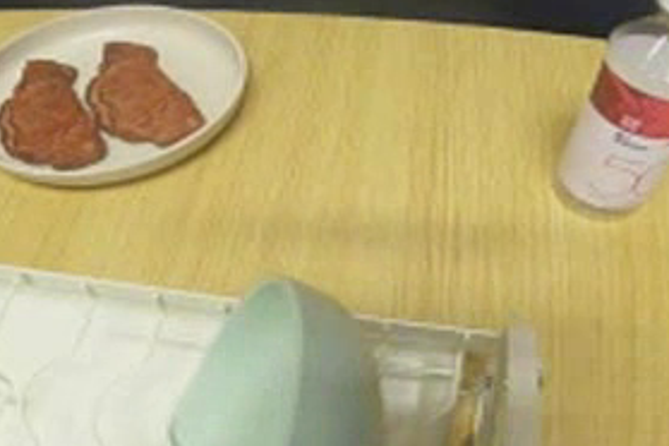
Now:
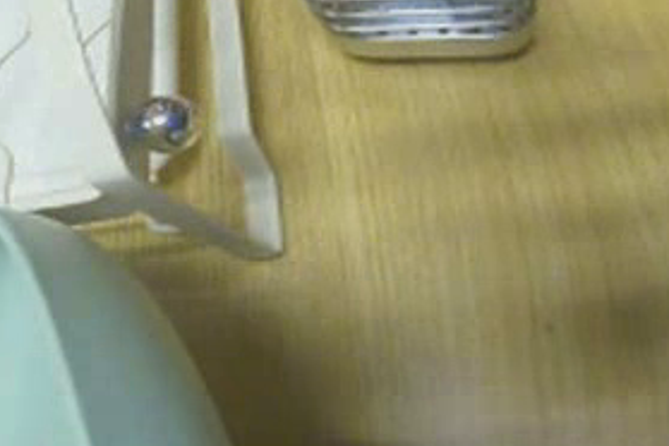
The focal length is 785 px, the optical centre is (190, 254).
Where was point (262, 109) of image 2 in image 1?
out of view
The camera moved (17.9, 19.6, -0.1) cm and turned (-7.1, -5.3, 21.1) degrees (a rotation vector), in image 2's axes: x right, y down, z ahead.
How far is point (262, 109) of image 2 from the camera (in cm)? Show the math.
Same point in image 1: out of view, so can't triangulate
Depth ≈ 28.0 cm
